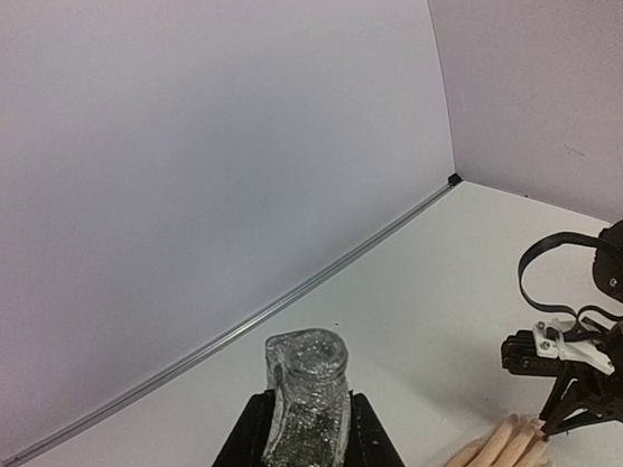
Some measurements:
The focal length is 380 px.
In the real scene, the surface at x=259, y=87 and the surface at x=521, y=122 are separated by fifty-one centimetres, point to point.
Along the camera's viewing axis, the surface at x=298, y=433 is eight centimetres out.
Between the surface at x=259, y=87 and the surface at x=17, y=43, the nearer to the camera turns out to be the surface at x=17, y=43.
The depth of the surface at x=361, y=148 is sixty-nine centimetres.
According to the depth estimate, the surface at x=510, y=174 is seventy-four centimetres from the camera.
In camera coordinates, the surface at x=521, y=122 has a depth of sixty-six centimetres.
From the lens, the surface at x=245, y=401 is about forty-nine centimetres away.
